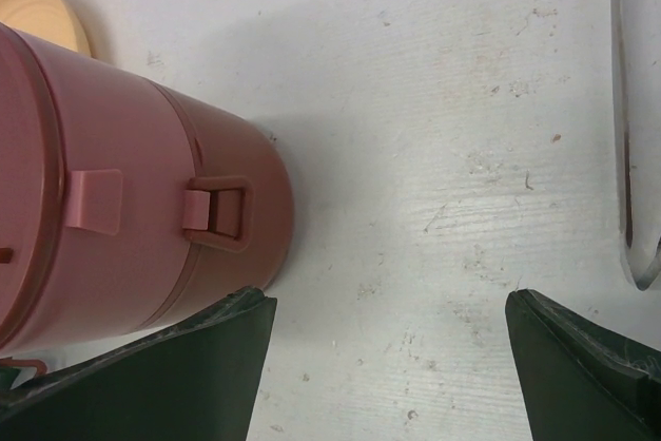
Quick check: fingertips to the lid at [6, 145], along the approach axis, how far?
Around 6.1 cm

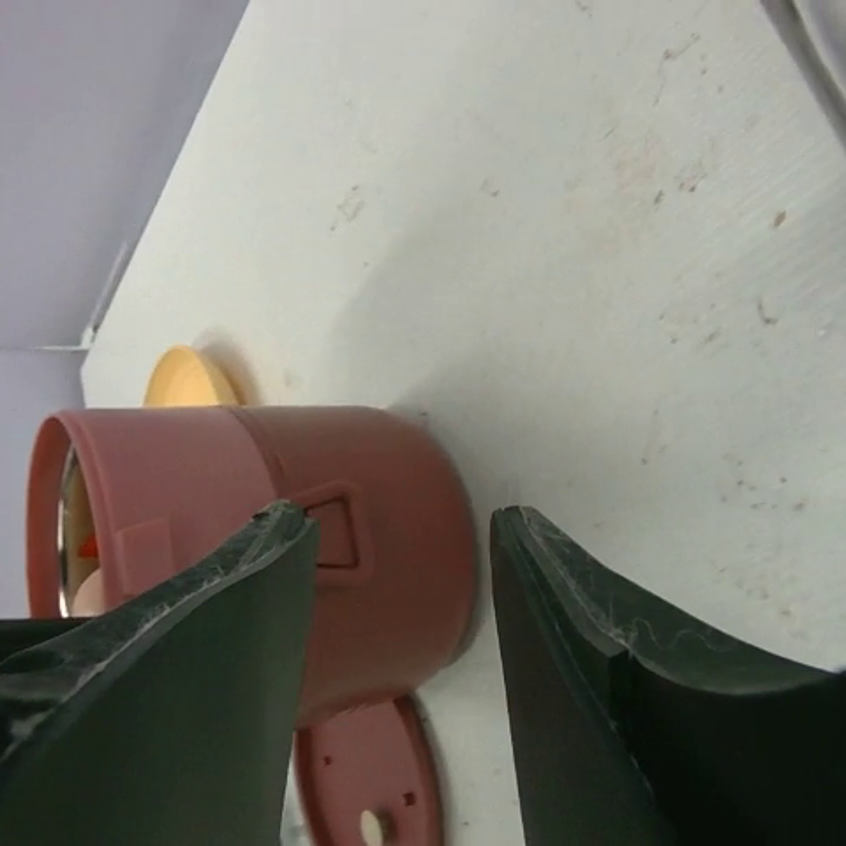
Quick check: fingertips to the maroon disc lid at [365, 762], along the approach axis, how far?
Around 4.5 cm

